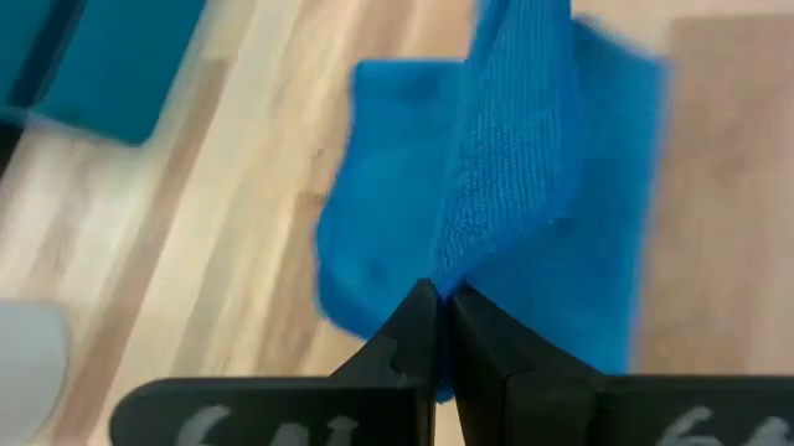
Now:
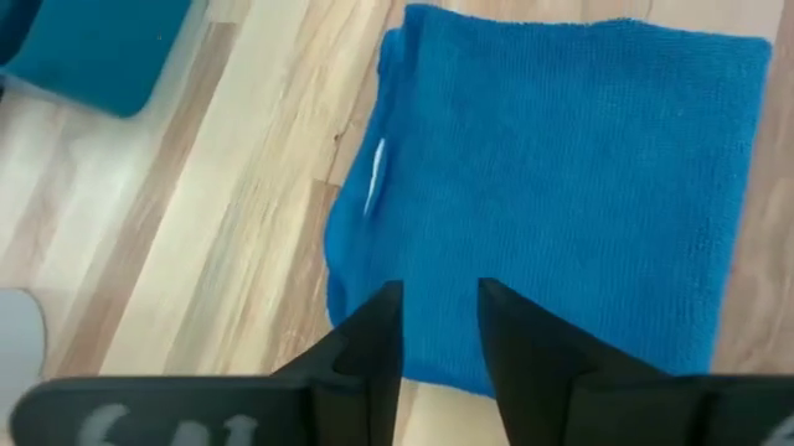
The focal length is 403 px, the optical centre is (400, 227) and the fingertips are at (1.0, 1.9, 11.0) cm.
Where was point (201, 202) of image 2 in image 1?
[201, 217]
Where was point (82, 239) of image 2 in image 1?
[98, 257]
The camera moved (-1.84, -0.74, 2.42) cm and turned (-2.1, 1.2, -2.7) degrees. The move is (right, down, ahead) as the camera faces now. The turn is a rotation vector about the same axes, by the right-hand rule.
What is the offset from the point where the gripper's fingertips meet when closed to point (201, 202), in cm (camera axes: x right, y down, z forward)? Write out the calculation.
Same point in image 1: (201, 217)
Lens distortion: small
Corrected for the turn = (201, 217) rotated by (2.1, -1.2, 2.7) degrees = (191, 192)
Disparity in x = 191 - 201 = -10 px
Pixels from centre = 191 - 400 = -209 px
Depth = (focal length * move right - pixels from centre * move ahead) / disparity = (403 * (-1.84) - (-209) * 2.42) / (-10) = (-741.52 - (-505.78)) / (-10) = -235.74 / (-10) = 23.6 cm
Right of the camera = (x - centre x) * depth / focal length = (201 - 400) * 23.6 / 403 = -11.7 cm
Down from the camera = (y - centre y) * depth / focal length = (202 - 227) * 23.6 / 403 = -1.5 cm
From the fingertips = (right, down, depth) - fingertips = (-11.7, -1.5, 23.6) - (1.0, 1.9, 11.0) = (-12.7, -3.4, 12.6) cm
Would the fingertips close on that exact spot? no
